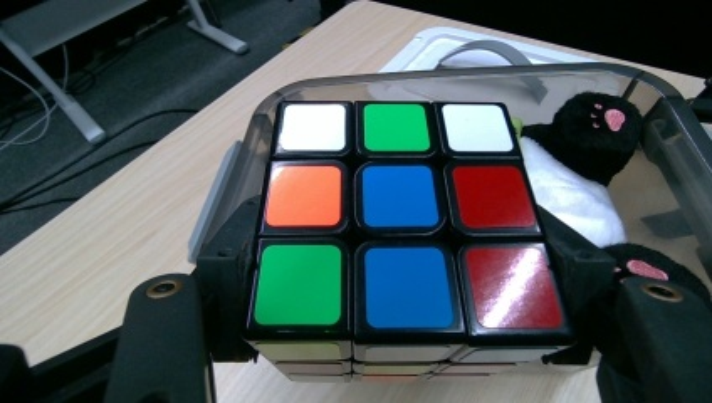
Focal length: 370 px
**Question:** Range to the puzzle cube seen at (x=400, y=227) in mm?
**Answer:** 73 millimeters

